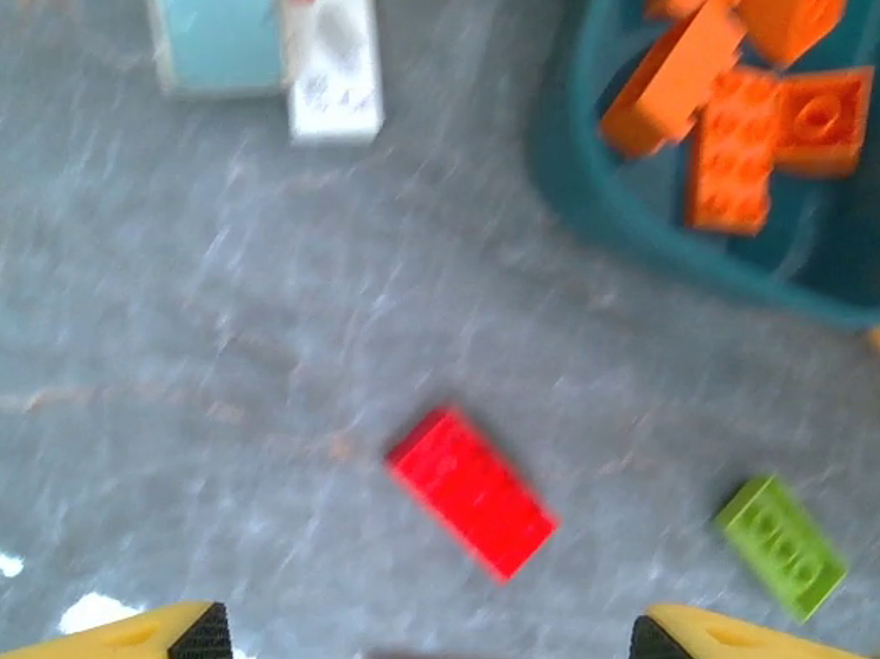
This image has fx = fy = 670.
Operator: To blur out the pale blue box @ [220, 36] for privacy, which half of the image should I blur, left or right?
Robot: left
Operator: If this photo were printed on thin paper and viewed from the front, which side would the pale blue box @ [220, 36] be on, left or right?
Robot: left
